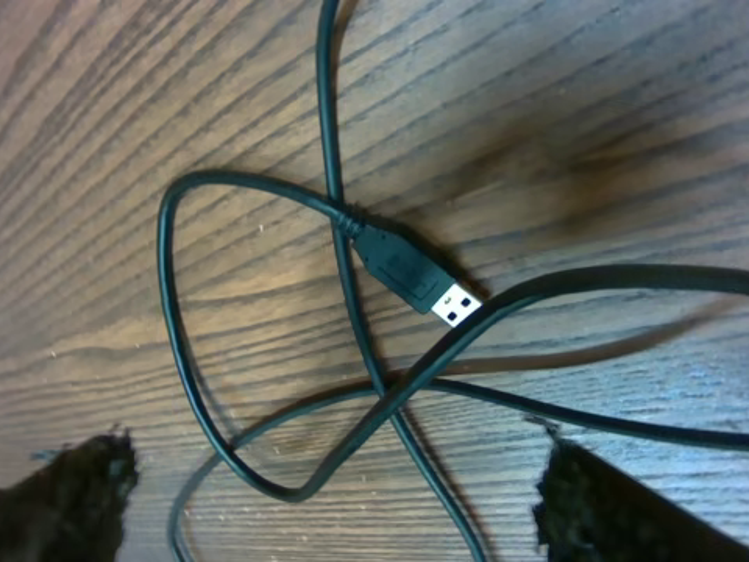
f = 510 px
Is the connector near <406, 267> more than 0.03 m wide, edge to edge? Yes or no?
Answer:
no
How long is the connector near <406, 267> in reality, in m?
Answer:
0.038 m
